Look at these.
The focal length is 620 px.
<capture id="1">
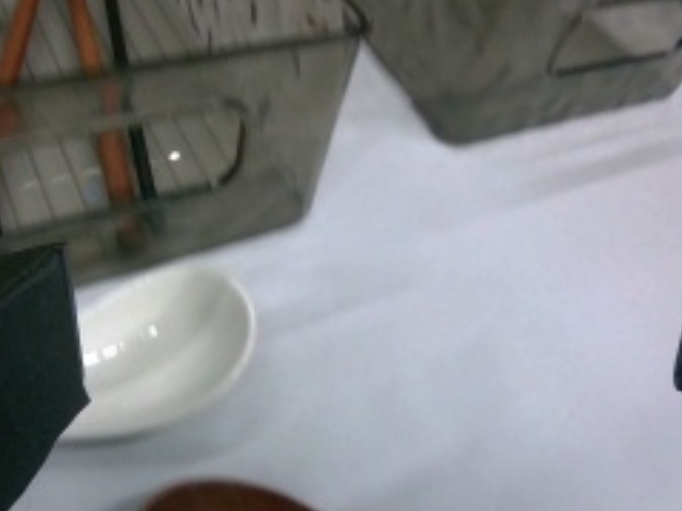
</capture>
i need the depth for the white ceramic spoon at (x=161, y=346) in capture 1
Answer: About 162 mm.
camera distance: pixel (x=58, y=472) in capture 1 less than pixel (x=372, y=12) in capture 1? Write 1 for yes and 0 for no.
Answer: 1
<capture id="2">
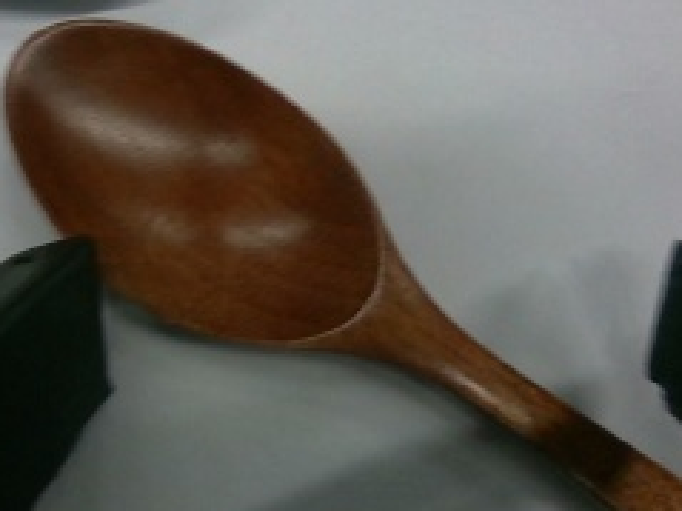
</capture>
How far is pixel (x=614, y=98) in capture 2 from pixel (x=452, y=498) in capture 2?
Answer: About 90 mm.
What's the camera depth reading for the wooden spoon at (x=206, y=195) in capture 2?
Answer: About 98 mm.
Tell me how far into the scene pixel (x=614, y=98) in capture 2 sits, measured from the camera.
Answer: About 134 mm.
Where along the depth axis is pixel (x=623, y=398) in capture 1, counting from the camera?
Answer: About 201 mm.
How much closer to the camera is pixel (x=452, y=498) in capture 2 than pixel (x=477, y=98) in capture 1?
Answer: 137 mm.
